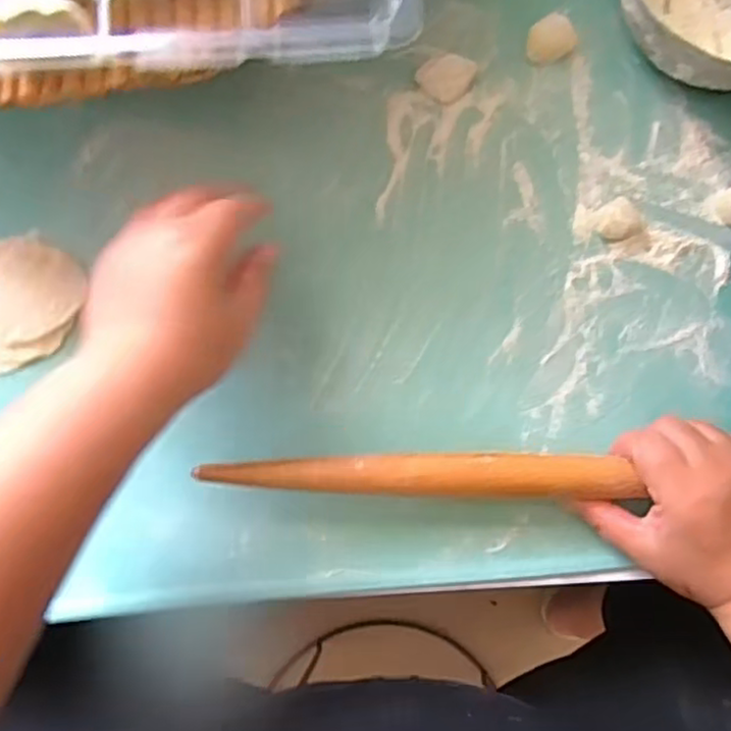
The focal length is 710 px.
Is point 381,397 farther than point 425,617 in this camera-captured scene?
No

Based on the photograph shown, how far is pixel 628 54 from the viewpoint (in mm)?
491

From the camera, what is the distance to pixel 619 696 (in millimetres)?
416

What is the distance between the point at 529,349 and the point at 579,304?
0.143ft

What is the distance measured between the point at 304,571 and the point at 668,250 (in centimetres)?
30.0

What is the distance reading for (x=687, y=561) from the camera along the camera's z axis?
361 millimetres

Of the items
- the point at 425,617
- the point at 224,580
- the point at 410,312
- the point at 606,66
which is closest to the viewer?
the point at 224,580

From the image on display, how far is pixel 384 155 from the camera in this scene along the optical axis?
0.467m

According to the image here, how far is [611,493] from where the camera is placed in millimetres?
385

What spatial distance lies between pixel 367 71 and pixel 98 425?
30.0 centimetres

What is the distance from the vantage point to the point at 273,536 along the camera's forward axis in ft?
1.316

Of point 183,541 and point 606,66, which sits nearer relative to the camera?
point 183,541

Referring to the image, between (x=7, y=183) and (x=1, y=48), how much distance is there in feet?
0.501

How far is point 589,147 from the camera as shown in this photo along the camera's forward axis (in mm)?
471

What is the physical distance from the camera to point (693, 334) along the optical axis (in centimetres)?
43.4

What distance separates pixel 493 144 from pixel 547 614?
0.655m

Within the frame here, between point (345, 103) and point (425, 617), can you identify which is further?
point (425, 617)

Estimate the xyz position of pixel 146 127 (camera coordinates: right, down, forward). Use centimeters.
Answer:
(-13.4, -14.4, 47.0)

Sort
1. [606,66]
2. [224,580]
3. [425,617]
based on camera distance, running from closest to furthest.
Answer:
[224,580], [606,66], [425,617]

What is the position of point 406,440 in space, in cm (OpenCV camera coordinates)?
(2.5, 4.7, 42.1)

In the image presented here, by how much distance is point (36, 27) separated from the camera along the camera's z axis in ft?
1.072

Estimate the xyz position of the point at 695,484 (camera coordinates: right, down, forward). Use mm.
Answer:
(171, 62, 351)

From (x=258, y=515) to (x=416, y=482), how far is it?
3.75 inches
